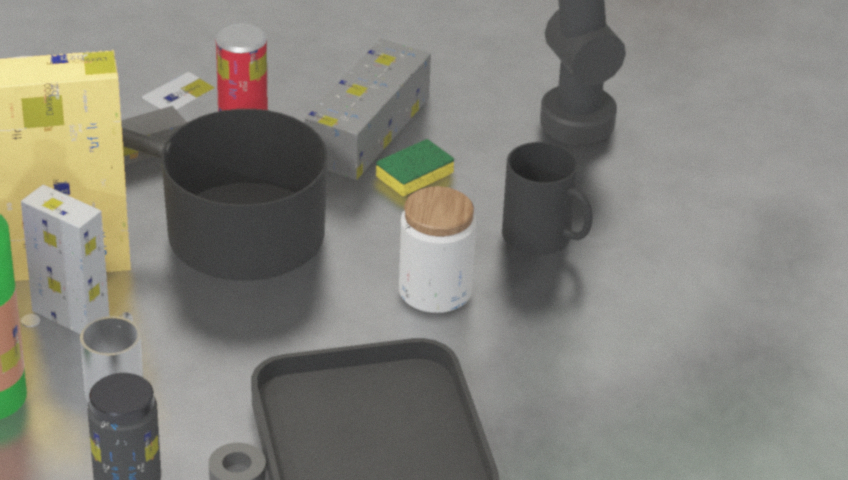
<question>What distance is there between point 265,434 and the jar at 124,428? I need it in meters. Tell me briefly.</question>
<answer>0.18 m or so.</answer>
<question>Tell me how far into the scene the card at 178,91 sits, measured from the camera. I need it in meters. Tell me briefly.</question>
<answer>Maybe 2.88 m.</answer>
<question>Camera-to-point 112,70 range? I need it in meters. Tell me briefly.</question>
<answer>Around 2.42 m.</answer>
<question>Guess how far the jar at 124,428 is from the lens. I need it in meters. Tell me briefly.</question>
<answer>Roughly 2.21 m.</answer>
